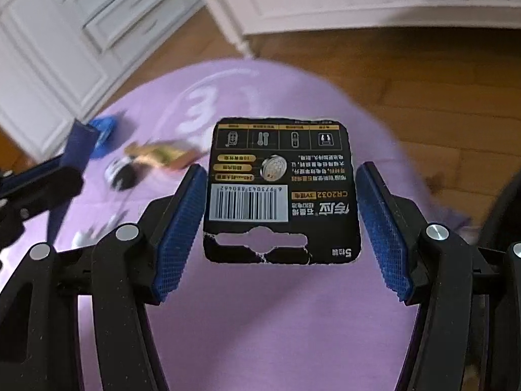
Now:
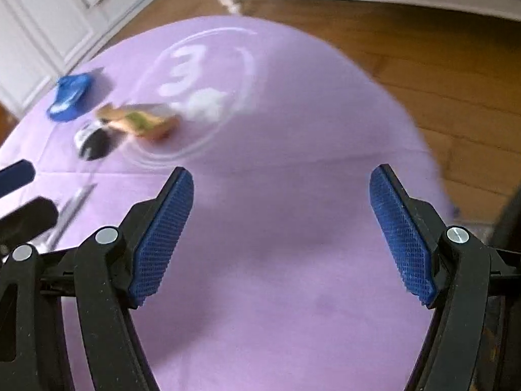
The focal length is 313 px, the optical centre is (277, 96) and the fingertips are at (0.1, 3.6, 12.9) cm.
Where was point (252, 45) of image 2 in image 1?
[257, 84]
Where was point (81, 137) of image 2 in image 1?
[112, 172]
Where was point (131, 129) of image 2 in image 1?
[156, 162]
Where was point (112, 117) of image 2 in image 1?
[139, 153]
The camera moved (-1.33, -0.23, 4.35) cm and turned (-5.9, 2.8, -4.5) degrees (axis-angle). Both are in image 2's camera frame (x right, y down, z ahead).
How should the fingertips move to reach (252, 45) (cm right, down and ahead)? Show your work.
Match in image 1: (257, 84)
Lens distortion: small
Without the rotation = (257, 84) rotated by (5.9, -2.8, 4.5) degrees = (244, 49)
Parallax in x = 244 - 252 = -8 px, too small to triangulate
Estimated depth: about 27.2 cm
Right of the camera = (x - centre x) * depth / focal length = (252 - 277) * 27.2 / 313 = -2.2 cm
Down from the camera = (y - centre y) * depth / focal length = (45 - 96) * 27.2 / 313 = -4.4 cm
From the fingertips = (right, down, depth) - fingertips = (-2.2, -4.4, 27.2) - (0.1, 3.6, 12.9) = (-2.3, -8.0, 14.3) cm
Is that point where the fingertips would close? no
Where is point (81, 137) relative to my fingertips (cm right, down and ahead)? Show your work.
Match in image 1: (112, 172)
Lens distortion: too large to triangulate
Estimated depth: about 25.6 cm
Right of the camera: about -18.8 cm
Down from the camera: about 3.9 cm
From the fingertips = (right, down, depth) - fingertips = (-18.8, 3.9, 25.6) - (0.1, 3.6, 12.9) = (-18.9, 0.3, 12.7) cm
Is that point where the fingertips would close? no
